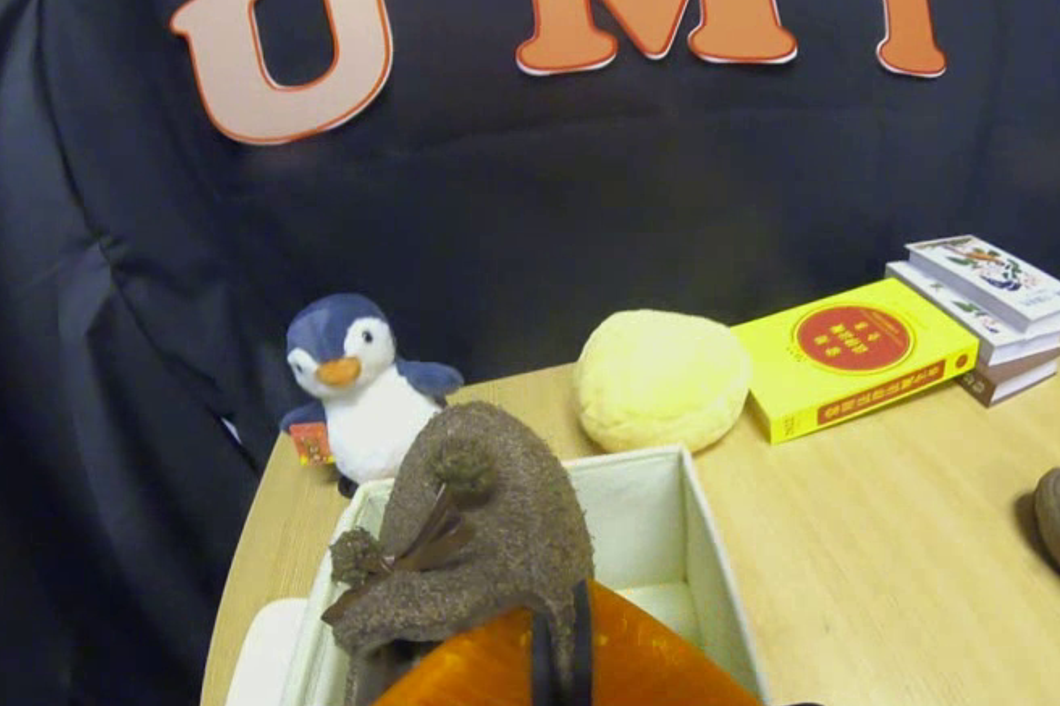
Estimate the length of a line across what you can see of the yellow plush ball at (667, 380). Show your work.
True size ≈ 15.2 cm
Opposite edges: (576, 380), (748, 380)
Apparent size = 748 - 576 = 172 px
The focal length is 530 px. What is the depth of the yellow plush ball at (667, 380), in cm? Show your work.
Depth = focal length · true size / apparent size = 530 · 15.2 / 172 = 46.8 cm
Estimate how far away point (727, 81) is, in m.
0.54
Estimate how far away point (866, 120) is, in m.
0.58
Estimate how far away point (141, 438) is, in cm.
62.5
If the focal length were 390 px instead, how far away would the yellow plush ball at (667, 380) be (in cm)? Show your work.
Depth = focal length · true size / apparent size = 390 · 15.2 / 172 = 34.5 cm
